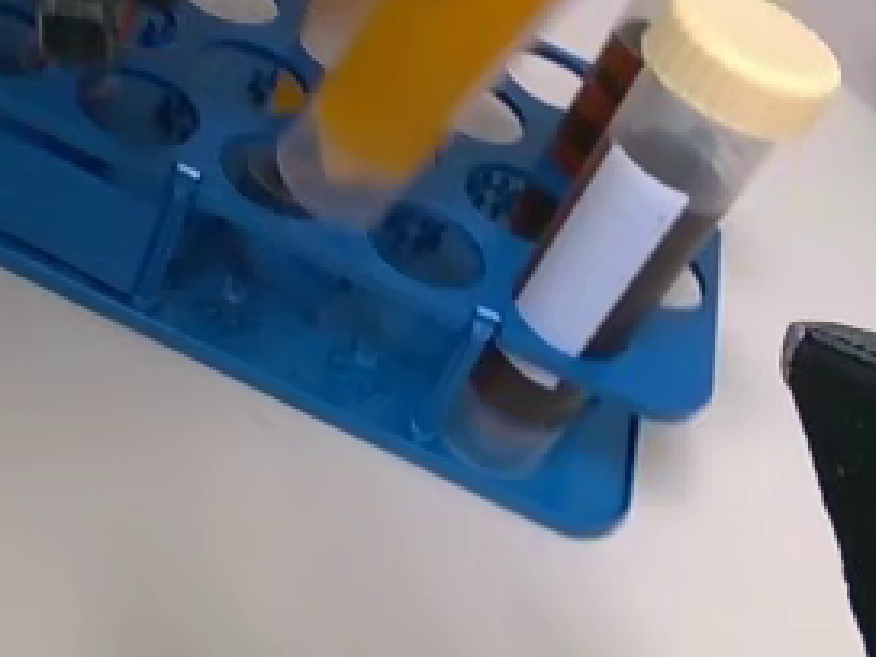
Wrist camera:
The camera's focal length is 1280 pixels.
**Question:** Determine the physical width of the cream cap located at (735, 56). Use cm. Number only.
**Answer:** 3.1

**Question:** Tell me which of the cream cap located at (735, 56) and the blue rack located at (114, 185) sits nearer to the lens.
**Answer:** cream cap

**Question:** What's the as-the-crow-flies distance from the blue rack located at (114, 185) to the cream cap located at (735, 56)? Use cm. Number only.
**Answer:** 12.5

